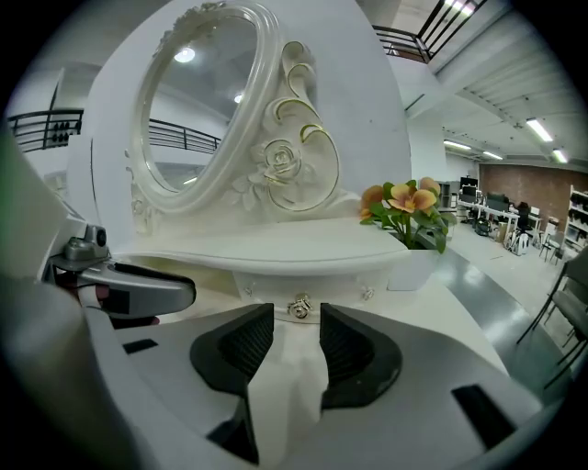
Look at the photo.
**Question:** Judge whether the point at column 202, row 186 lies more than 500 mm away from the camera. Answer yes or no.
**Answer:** no

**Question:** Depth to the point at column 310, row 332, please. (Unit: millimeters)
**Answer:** 130

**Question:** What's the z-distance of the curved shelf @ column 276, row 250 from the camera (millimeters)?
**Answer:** 124

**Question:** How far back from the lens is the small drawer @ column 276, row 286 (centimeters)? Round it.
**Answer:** 13

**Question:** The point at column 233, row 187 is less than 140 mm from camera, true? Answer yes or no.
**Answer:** no

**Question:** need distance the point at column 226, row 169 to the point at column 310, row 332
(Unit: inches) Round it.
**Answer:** 10

